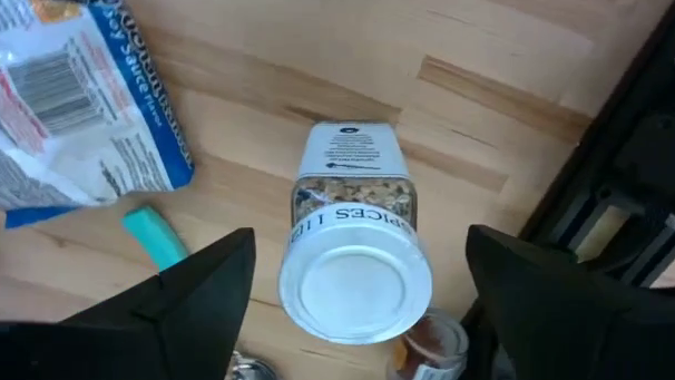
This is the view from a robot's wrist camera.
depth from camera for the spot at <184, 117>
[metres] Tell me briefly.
I'd say 0.194 meters.
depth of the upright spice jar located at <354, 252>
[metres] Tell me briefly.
Approximately 0.093 meters.
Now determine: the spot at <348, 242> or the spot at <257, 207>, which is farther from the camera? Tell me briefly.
Farther: the spot at <257, 207>
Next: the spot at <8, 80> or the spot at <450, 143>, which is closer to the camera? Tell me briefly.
That would be the spot at <8, 80>.
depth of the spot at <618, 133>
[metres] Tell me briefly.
Looks like 0.171 meters.
